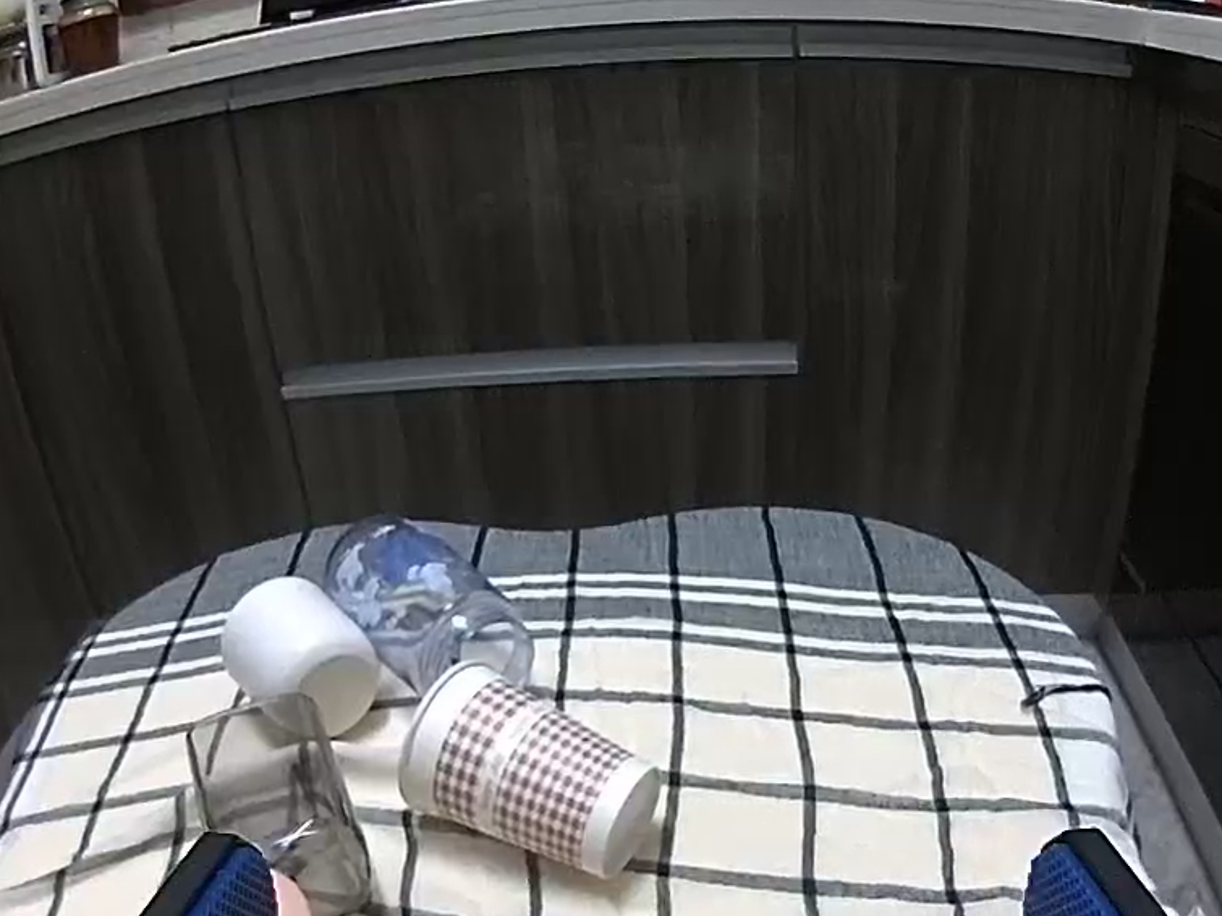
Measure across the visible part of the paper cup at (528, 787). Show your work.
Physical size ~ 5.8 cm
Opposite edges: (508, 842), (557, 710)
Apparent size = sqrt((557 - 508)**2 + (842 - 710)**2) = 141 px
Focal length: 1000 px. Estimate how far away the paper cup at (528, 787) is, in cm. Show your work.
Distance = focal length * physical size / apparent size = 1000 * 5.8 / 141 = 41.1 cm
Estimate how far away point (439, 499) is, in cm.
118.0
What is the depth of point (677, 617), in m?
0.565
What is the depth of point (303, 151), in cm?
95.6
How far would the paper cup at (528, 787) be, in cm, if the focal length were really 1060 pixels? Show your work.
Distance = focal length * physical size / apparent size = 1060 * 5.8 / 141 = 43.6 cm
